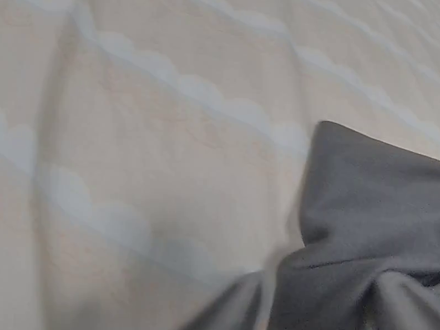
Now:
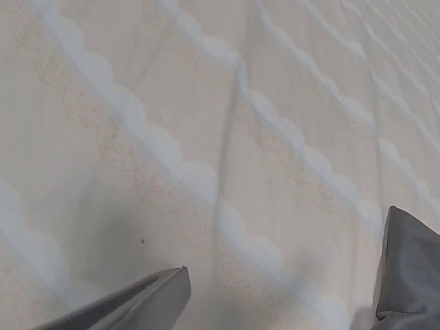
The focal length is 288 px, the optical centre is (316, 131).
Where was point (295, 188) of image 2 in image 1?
[163, 129]
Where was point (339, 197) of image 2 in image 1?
[238, 127]
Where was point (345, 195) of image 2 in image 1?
[247, 123]
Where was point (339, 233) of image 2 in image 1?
[242, 174]
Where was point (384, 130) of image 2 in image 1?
[305, 38]
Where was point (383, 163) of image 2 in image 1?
[308, 75]
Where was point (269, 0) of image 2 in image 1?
out of view
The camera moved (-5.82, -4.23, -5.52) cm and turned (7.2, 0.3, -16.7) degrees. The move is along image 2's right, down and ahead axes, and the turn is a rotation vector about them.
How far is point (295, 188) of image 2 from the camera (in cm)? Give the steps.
In image 1: (163, 129)
Lens distortion: too large to triangulate
Depth ≈ 18.1 cm
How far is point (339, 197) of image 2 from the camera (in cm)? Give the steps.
In image 1: (238, 127)
Lens distortion: small
Without the rotation = (238, 127) rotated by (-7.2, -0.3, 16.7) degrees = (236, 140)
Parallax in x = 236 - 339 = -103 px
Pixels from centre = 236 - 316 = -80 px
Depth = (focal length * move right - pixels from centre * move ahead) / parallax = (288 * (-5.82) - (-80) * (-5.52)) / (-103) = (-1676.16 - 441.6) / (-103) = -2117.76 / (-103) = 20.6 cm
